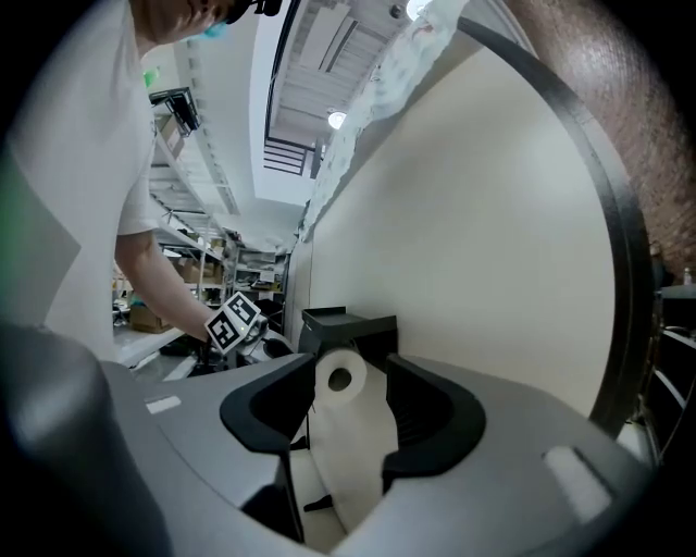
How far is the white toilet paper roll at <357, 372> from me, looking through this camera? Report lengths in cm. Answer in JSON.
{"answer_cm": 22.1}
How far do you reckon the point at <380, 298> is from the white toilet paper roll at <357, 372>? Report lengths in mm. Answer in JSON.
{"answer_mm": 121}
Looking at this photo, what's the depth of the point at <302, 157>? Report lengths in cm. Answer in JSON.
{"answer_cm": 298.1}
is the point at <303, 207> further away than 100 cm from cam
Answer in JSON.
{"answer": true}
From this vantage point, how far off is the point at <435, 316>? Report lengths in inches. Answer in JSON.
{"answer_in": 6.7}
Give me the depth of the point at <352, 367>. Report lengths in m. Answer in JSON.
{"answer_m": 0.220}
